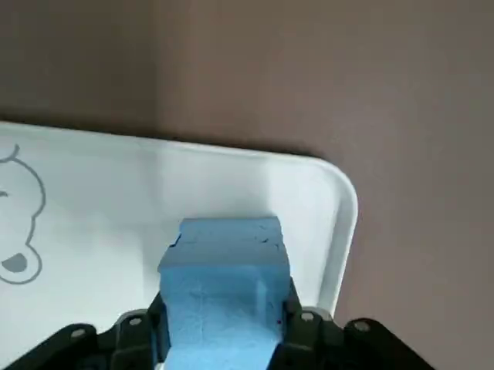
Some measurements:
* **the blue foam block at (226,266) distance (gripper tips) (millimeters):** 35
